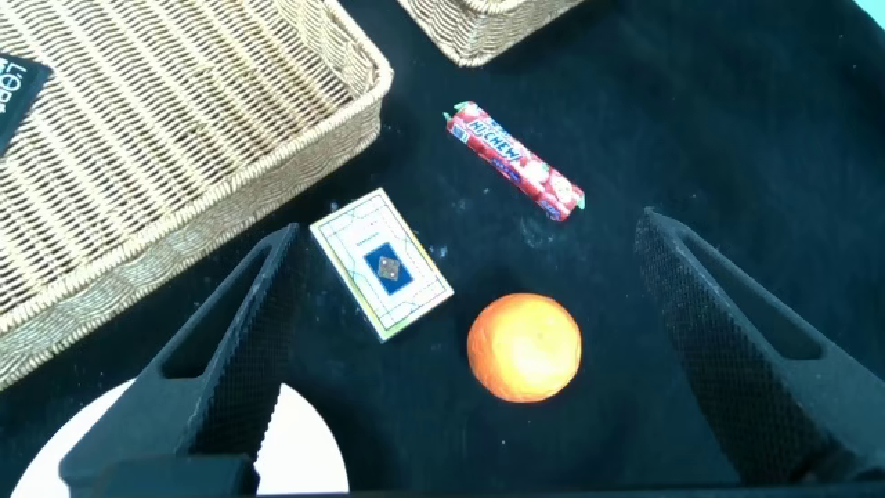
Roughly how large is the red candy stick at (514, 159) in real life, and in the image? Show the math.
True size ~ 12.2 cm
Endpoints: (458, 112), (573, 209)
Apparent size = sqrt((573 - 458)**2 + (209 - 112)**2) = 150 px
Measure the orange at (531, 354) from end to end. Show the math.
True size ~ 6.5 cm
Endpoints: (486, 308), (563, 386)
Apparent size = sqrt((563 - 486)**2 + (386 - 308)**2) = 110 px
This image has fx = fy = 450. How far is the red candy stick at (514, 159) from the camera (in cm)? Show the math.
Distance from the camera = focal length * true size / apparent size = 450 * 12.2 / 150 = 36.6 cm
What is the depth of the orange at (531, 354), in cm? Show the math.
Distance from the camera = focal length * true size / apparent size = 450 * 6.5 / 110 = 26.6 cm
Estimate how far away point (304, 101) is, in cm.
34.8
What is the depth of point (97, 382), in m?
0.270
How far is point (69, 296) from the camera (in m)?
0.228
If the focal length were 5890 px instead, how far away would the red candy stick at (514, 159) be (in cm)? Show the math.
Distance from the camera = focal length * true size / apparent size = 5890 * 12.2 / 150 = 479.1 cm
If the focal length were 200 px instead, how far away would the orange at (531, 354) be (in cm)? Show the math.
Distance from the camera = focal length * true size / apparent size = 200 * 6.5 / 110 = 11.8 cm
